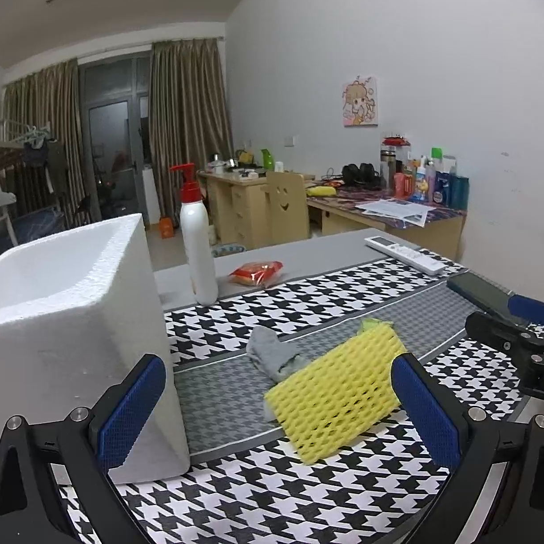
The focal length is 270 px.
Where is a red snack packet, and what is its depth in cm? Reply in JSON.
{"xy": [252, 274], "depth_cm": 43.1}
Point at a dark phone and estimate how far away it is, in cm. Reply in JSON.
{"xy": [471, 286], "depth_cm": 37.4}
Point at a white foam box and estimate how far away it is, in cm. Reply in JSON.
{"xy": [57, 320], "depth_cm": 8.5}
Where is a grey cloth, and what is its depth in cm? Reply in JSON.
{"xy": [279, 360], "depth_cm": 24.1}
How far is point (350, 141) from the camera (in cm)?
153.8
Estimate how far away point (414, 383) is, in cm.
8.5
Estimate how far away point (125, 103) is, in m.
2.784
